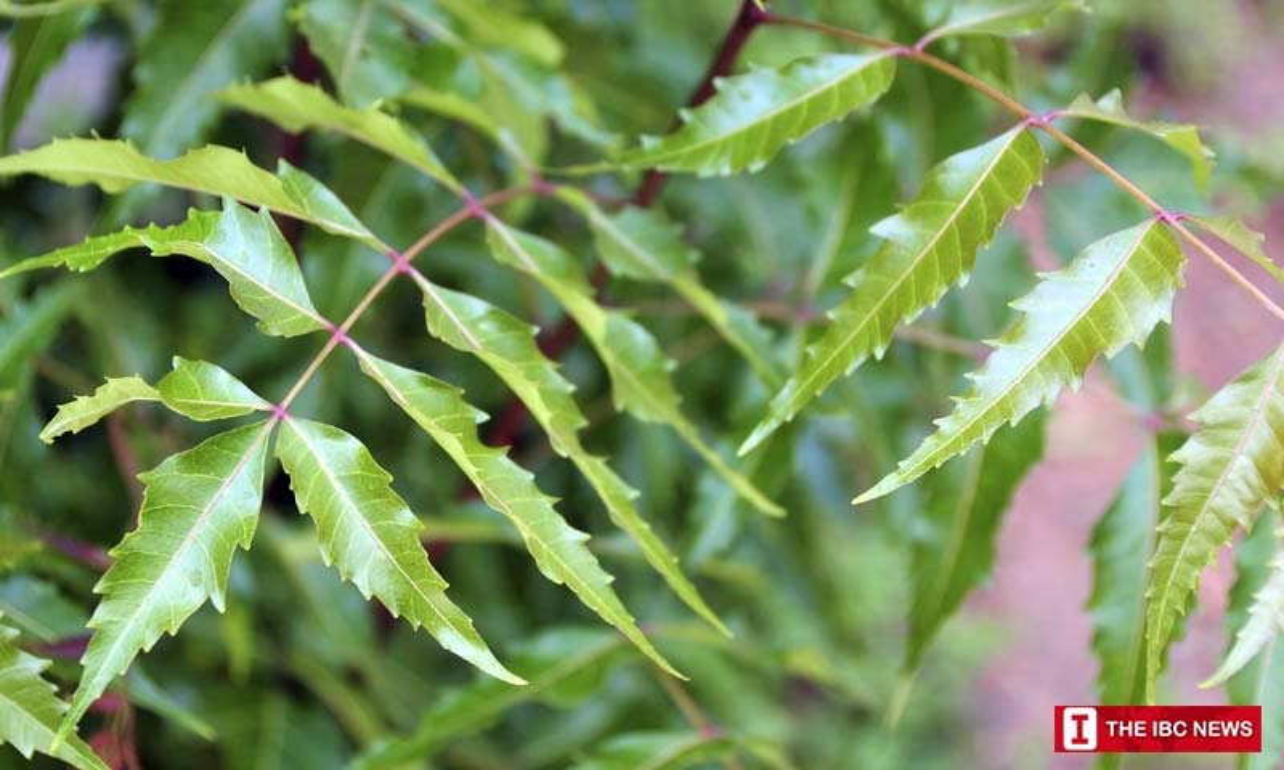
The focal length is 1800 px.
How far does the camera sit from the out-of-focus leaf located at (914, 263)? Approx. 0.259 m.
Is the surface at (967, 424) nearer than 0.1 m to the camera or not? No.
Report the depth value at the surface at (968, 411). Approx. 0.243 m.
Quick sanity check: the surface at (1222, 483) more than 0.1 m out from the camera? Yes.
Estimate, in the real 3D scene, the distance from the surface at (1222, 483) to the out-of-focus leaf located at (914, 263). Approx. 0.052 m.
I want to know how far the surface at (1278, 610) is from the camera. Approx. 0.244 m.
